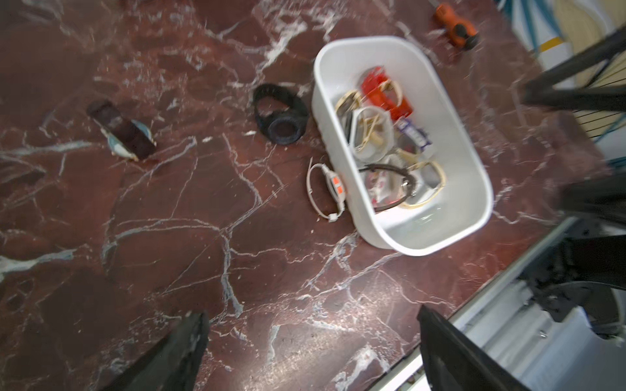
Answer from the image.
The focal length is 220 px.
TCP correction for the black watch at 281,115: Left 0.034 metres / up 0.052 metres.
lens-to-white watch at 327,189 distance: 0.277 metres.
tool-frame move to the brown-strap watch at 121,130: Left 0.162 metres / up 0.050 metres / forward 0.126 metres.
